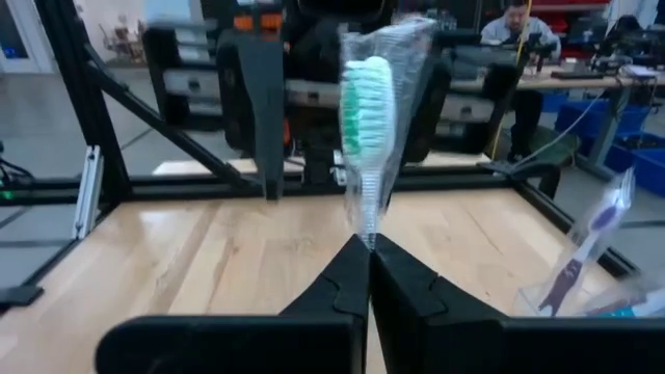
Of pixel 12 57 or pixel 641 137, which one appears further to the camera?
pixel 12 57

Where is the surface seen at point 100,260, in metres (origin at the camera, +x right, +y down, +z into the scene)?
(-0.322, 0.098, 0.457)

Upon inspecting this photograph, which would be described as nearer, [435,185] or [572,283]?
[572,283]

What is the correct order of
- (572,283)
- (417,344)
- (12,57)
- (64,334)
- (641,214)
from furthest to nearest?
(12,57)
(641,214)
(64,334)
(572,283)
(417,344)

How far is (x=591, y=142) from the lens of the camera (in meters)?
2.69

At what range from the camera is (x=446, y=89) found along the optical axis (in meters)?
0.16

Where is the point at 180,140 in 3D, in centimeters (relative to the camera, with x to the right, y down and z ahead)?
(-25.5, -8.0, 55.5)

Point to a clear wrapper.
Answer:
(366,115)

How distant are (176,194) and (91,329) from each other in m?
0.28

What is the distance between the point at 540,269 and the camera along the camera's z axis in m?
0.43

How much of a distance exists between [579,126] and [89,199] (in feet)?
10.99

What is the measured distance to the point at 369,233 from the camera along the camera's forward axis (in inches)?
3.88

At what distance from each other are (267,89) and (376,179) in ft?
0.22

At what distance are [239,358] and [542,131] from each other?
132.42 inches

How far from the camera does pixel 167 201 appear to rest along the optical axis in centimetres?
60.2

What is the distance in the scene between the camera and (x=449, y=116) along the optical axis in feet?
0.59

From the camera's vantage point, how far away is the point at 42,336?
348mm

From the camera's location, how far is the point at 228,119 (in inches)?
6.43
